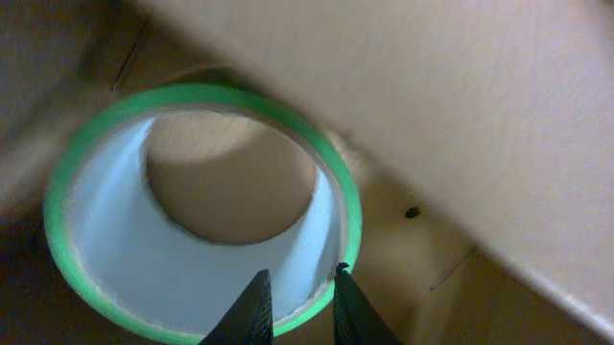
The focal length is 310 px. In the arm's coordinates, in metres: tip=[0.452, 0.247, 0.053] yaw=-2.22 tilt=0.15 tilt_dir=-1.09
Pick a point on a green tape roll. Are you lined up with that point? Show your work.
Green tape roll: at (184, 94)
Spot straight below the gripper: (296, 211)
Error right in the picture ≈ -0.031 m
Error up in the picture ≈ 0.057 m
Picture right, in the arm's axes = (cos(yaw), sin(yaw)) = (cos(-2.22), sin(-2.22)) = (-0.605, -0.797)
Picture up, in the arm's axes = (-sin(yaw), cos(yaw)) = (0.797, -0.605)
Move = error right · picture right + error up · picture up = -0.031 · (-0.605, -0.797) + 0.057 · (0.797, -0.605) = (0.064, -0.010) m
Target = tip + move = (0.452, 0.247) + (0.064, -0.010) = (0.516, 0.237) m
Length of the move = √(0.064² + (-0.010)²) = 0.065 m
Lined up (within 0.02 m)? 0.065 ≥ 0.02, so no
